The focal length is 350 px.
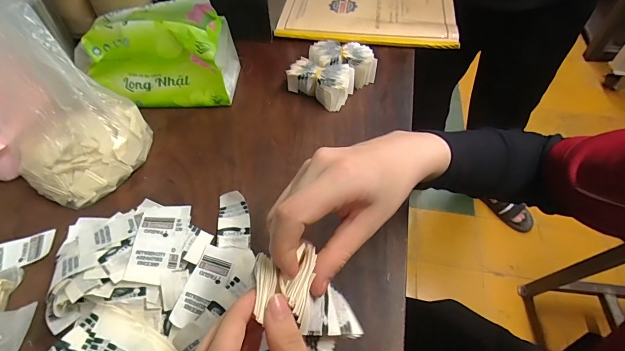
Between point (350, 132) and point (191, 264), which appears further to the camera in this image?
point (350, 132)

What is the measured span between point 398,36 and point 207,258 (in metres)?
0.452

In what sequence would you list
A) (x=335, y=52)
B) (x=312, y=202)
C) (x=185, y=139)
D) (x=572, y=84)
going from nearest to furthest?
(x=312, y=202) < (x=185, y=139) < (x=335, y=52) < (x=572, y=84)

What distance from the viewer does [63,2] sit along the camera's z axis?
1.554 feet

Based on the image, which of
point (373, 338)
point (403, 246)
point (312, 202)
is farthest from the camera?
point (403, 246)

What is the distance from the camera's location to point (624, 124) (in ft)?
5.535

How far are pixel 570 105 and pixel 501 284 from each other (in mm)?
1070

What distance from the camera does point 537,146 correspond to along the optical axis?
1.220 ft

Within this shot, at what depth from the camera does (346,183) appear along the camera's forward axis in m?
0.205

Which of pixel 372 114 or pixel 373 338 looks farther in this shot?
pixel 372 114

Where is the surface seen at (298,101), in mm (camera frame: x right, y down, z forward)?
(-20, -104, 494)

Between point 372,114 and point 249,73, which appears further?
point 249,73

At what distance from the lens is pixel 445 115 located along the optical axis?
1.116 metres

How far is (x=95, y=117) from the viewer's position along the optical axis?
368mm

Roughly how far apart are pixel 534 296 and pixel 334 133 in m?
0.943

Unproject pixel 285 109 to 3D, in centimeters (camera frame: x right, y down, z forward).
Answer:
(-3.8, -9.2, 48.4)

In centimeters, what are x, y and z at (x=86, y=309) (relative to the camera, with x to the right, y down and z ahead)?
(-20.8, 12.3, 32.0)

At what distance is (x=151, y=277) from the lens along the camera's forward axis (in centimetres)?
32.2

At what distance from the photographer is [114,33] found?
43.2 centimetres

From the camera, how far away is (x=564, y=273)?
91.3 cm

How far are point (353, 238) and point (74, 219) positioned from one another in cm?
32.4

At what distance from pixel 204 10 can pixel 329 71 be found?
0.588 feet

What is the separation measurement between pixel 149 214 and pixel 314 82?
0.267m
